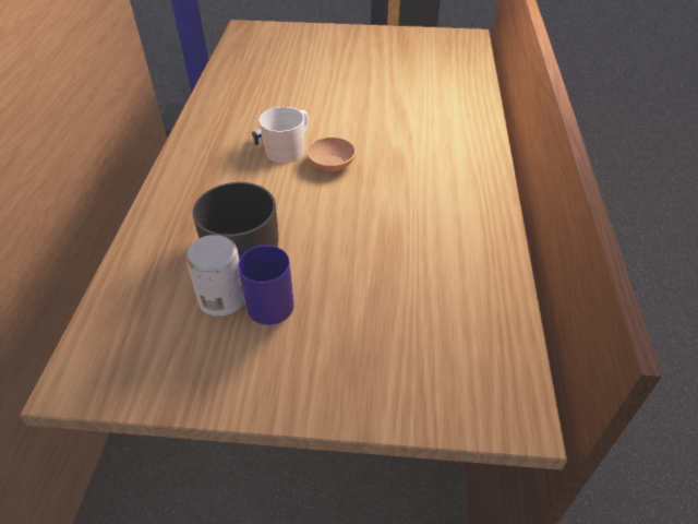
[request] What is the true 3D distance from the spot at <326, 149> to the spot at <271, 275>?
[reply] 37 centimeters
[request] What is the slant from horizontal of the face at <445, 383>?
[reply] 0°
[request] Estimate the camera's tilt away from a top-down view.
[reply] 44°
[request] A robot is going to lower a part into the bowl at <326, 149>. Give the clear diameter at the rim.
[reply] 9 centimeters
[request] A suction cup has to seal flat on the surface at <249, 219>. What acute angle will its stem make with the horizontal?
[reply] 6°
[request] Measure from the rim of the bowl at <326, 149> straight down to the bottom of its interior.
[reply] 3 centimeters
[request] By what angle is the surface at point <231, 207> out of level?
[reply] 87°
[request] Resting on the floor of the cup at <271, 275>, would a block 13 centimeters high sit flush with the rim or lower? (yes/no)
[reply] No
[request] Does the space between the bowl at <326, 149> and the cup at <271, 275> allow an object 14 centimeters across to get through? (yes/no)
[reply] Yes
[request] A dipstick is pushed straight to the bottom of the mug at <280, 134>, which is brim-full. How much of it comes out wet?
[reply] 7 centimeters
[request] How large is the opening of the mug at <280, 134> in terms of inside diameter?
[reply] 8 centimeters
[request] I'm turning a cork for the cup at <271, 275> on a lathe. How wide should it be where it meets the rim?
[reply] 7 centimeters
